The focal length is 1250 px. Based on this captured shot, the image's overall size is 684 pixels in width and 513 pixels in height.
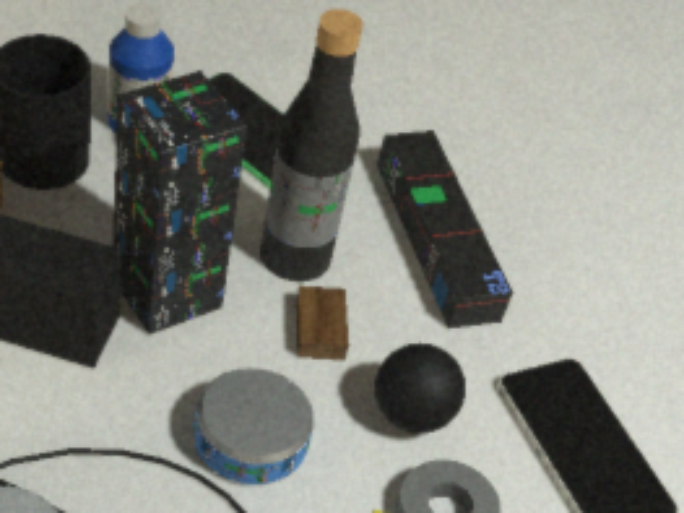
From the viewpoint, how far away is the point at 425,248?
1046 millimetres

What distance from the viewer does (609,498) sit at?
91.6 centimetres

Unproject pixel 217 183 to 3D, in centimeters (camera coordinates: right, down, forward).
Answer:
(-8.8, -5.1, 88.2)

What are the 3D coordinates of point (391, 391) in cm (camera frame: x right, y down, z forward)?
(3.5, 9.7, 90.0)

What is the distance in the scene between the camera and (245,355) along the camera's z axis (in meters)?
0.96

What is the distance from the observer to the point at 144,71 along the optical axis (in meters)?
1.06

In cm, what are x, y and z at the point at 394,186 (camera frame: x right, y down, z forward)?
(4.4, -6.0, 110.1)

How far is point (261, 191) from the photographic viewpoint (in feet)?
3.58

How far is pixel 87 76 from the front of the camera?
3.307 feet

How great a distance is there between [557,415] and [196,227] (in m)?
0.31

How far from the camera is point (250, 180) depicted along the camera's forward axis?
3.607 feet

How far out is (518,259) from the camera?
42.68 inches

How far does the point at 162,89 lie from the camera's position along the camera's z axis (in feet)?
2.86
